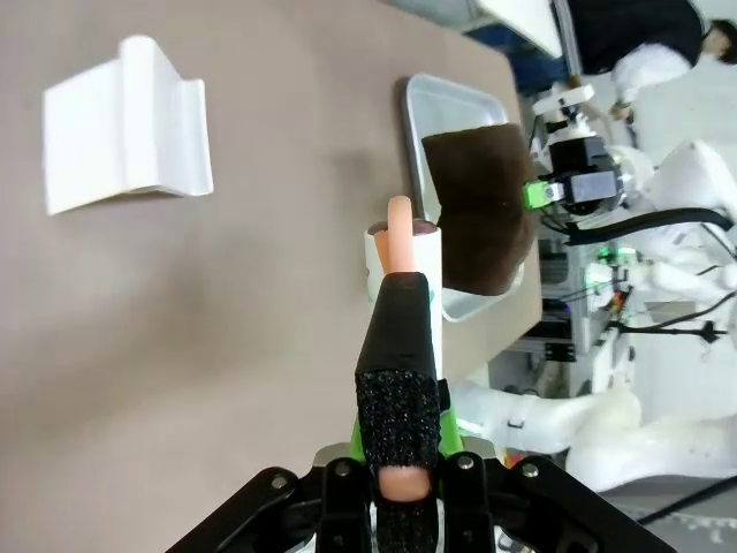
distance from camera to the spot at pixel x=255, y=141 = 388 mm
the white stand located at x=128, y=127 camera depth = 225 mm
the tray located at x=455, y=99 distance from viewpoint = 639 mm
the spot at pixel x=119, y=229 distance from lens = 297 mm
